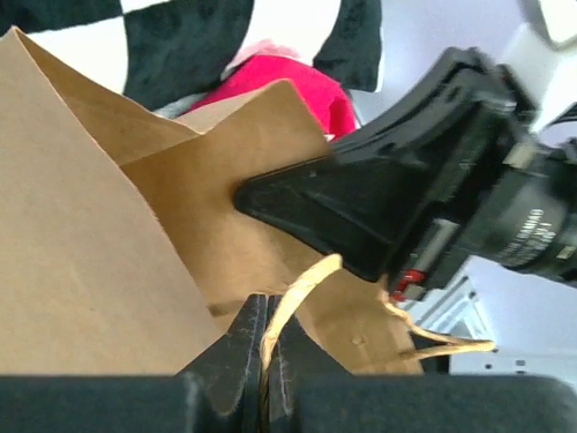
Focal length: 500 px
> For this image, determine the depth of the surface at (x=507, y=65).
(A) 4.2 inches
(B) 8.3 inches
B
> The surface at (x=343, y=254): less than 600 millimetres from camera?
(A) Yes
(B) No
A
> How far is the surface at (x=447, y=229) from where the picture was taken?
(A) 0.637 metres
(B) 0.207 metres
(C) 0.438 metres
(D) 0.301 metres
B
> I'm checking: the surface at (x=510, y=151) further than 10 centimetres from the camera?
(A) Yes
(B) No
A
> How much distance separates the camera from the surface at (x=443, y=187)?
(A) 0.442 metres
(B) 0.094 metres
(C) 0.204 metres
C
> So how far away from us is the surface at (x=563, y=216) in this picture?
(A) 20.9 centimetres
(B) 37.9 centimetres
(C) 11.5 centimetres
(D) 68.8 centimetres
A
